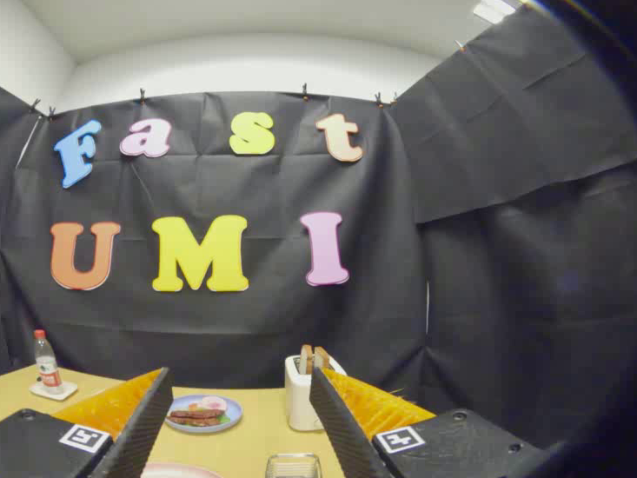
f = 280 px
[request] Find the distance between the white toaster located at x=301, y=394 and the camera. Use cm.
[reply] Around 48.7 centimetres
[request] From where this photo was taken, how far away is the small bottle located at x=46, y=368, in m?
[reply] Around 0.370 metres
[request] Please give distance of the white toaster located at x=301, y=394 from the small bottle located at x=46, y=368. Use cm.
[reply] Around 65.8 centimetres
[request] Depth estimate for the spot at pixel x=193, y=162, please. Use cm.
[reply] Around 94.3 centimetres
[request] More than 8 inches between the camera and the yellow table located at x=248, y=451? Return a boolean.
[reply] True
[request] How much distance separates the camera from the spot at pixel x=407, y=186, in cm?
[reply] Around 109.3 centimetres
